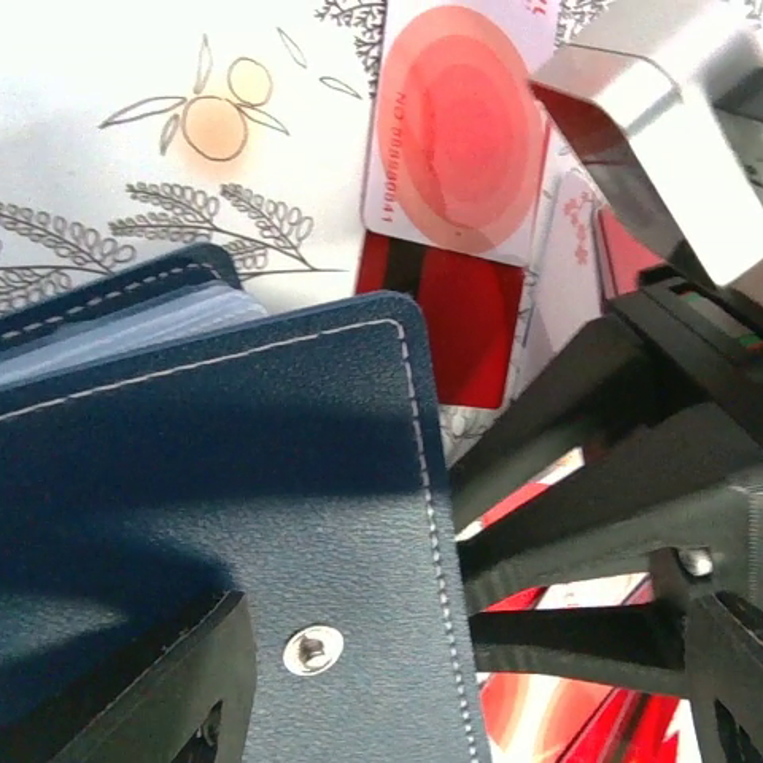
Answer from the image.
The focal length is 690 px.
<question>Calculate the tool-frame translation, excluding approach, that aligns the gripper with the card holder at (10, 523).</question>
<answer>Left: 5.3 cm and up: 2.4 cm.</answer>
